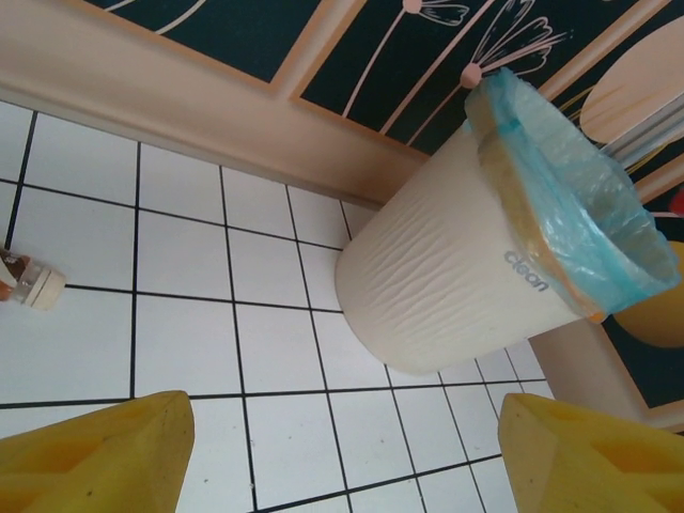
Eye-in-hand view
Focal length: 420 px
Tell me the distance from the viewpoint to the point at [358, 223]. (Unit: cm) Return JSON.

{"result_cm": 66.6}

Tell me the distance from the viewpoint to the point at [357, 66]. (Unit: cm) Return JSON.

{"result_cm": 51.9}

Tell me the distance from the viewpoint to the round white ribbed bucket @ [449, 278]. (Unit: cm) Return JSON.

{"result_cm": 42.8}

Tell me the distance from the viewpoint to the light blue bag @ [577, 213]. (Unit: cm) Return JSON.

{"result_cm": 33.2}

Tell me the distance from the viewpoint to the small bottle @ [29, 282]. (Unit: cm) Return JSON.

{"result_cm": 31.6}

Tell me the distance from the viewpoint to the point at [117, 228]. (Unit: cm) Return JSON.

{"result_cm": 41.8}

